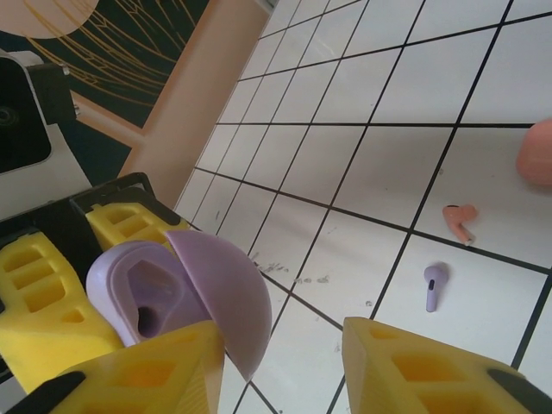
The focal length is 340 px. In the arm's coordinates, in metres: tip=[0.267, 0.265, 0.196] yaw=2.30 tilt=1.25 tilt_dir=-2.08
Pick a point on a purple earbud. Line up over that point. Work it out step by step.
Purple earbud: pixel (435, 285)
Where the gripper would land: (508, 403)
Offset right in the image ≈ -0.014 m
Offset up in the image ≈ 0.073 m
Image right, in the arm's axes = (cos(yaw), sin(yaw)) = (cos(2.30), sin(2.30)) = (-0.666, 0.746)
Image up, in the arm's axes = (-sin(yaw), cos(yaw)) = (-0.746, -0.666)
Move = offset right * image right + offset up * image up = -0.014 * (-0.666, 0.746) + 0.073 * (-0.746, -0.666) = (-0.045, -0.059) m
New position = tip + move = (0.267, 0.265) + (-0.045, -0.059) = (0.222, 0.206) m
Distance to move = sqrt((-0.045)^2 + (-0.059)^2) = 0.074 m
Lined up to begin with (within 0.02 m)? 0.074 >= 0.02, so no
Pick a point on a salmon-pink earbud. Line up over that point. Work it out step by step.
Salmon-pink earbud: pixel (461, 220)
Where the gripper would land: (508, 403)
Offset right in the image ≈ 0.018 m (measured in the arm's xy plane; from this camera angle, the point appears left of the landing spot)
Offset up in the image ≈ 0.115 m
Image right, in the arm's axes = (cos(yaw), sin(yaw)) = (cos(2.30), sin(2.30)) = (-0.666, 0.746)
Image up, in the arm's axes = (-sin(yaw), cos(yaw)) = (-0.746, -0.666)
Move = offset right * image right + offset up * image up = 0.018 * (-0.666, 0.746) + 0.115 * (-0.746, -0.666) = (-0.098, -0.063) m
New position = tip + move = (0.267, 0.265) + (-0.098, -0.063) = (0.169, 0.202) m
Distance to move = sqrt((-0.098)^2 + (-0.063)^2) = 0.117 m
Lined up to begin with (within 0.02 m)? 0.117 >= 0.02, so no
